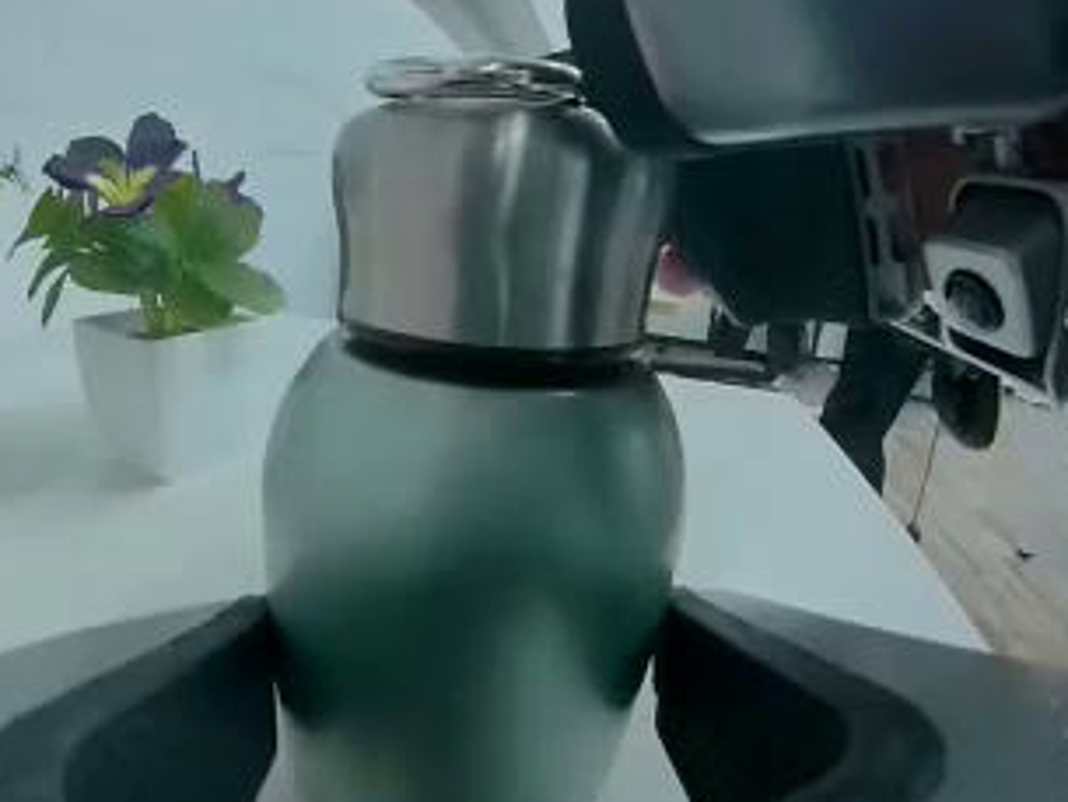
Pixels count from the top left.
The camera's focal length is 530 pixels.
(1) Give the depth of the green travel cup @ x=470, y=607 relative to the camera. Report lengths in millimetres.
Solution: 59mm
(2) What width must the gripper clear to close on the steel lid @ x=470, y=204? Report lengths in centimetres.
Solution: 4.2cm
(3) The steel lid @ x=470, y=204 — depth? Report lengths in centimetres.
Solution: 5.7cm
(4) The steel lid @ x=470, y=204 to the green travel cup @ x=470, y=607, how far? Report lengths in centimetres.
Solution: 4.7cm
